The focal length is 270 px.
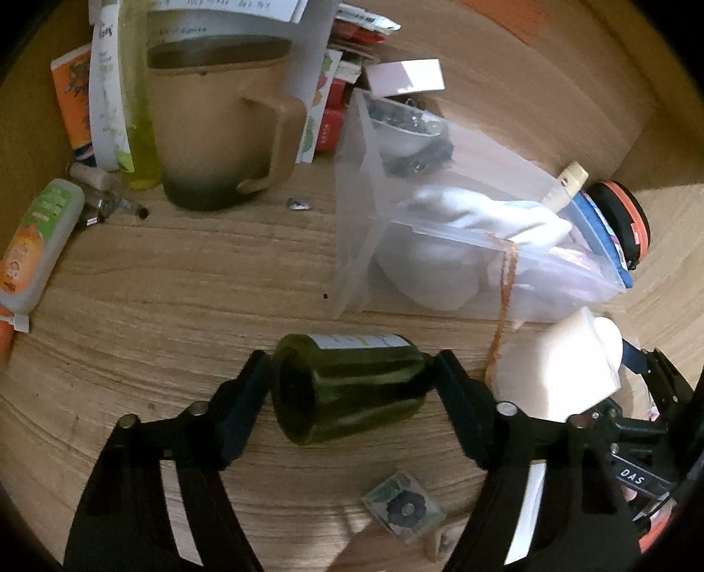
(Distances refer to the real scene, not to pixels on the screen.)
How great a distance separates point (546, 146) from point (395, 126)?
0.957 feet

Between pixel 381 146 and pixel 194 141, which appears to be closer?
pixel 194 141

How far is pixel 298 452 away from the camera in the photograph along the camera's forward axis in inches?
4.11

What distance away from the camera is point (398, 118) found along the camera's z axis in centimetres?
19.8

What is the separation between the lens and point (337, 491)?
0.319 feet

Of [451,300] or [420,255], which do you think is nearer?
[420,255]

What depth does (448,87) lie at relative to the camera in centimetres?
25.0

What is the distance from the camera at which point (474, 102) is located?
0.26m

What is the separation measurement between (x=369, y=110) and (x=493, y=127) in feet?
0.71

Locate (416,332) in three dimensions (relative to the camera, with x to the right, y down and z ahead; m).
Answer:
(0.038, 0.029, 0.158)

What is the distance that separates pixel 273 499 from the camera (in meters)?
0.09

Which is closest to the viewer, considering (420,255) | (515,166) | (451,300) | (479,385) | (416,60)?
(479,385)

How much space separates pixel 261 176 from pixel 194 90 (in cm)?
7.6

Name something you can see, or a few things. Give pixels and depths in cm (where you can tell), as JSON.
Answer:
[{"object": "clear bin", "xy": [352, 246]}, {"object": "green bottle", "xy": [347, 386], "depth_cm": 8.6}]

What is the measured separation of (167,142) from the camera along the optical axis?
113mm

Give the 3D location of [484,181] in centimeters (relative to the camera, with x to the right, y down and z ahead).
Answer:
(14.2, -11.1, 25.2)

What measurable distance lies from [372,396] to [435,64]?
0.27 metres

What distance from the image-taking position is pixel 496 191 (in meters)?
0.26
